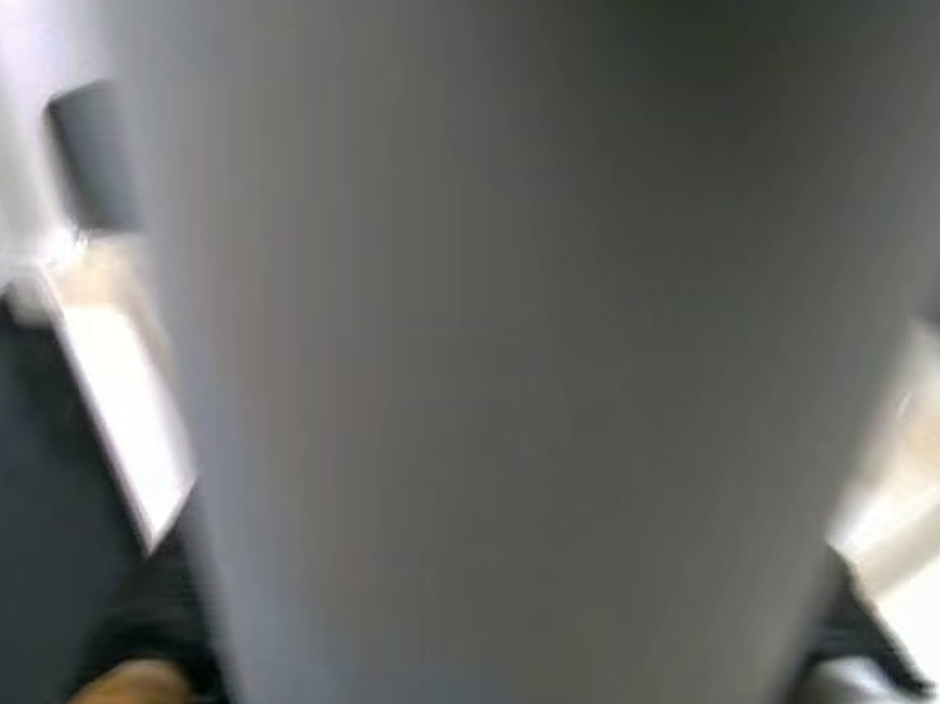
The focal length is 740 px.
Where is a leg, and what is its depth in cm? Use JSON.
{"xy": [511, 387], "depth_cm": 4.2}
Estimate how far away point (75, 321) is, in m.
0.382
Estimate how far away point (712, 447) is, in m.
0.044
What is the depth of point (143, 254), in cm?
4.7
